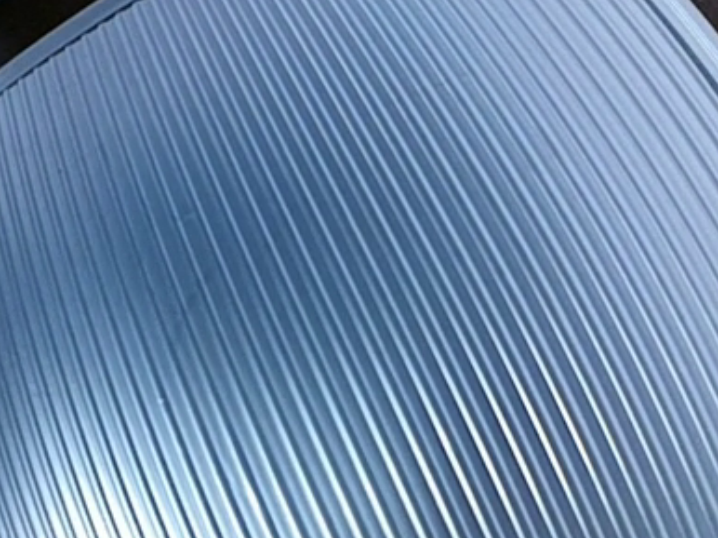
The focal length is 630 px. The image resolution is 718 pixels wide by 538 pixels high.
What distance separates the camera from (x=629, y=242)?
6.07 inches

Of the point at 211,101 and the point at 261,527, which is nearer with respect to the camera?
the point at 261,527

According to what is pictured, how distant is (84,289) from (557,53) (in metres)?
0.16

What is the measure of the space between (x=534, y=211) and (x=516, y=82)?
0.04m

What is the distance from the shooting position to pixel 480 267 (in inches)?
6.25

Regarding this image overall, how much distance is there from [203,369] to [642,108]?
0.468 ft

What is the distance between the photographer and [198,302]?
0.561 feet

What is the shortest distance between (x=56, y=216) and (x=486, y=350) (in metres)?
0.14

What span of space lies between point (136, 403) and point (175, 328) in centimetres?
2.4

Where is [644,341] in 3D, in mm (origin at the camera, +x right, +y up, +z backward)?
(71, -17, -146)

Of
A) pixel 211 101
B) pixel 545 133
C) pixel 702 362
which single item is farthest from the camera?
pixel 211 101

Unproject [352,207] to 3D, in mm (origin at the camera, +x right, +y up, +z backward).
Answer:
(-2, 17, -170)

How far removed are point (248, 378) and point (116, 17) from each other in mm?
145

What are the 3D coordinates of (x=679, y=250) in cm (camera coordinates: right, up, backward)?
(8.4, 0.6, -15.1)

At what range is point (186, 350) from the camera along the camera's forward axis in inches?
6.59

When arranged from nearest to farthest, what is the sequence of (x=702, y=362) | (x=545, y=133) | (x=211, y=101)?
1. (x=702, y=362)
2. (x=545, y=133)
3. (x=211, y=101)

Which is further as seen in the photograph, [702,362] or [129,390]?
[129,390]

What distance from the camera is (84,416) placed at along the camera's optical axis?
0.17 meters

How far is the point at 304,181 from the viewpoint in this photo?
17.5 centimetres

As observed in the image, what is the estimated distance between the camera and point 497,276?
0.517ft

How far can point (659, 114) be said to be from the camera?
16.3 centimetres

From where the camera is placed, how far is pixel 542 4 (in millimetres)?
179

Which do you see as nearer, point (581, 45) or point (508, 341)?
point (508, 341)
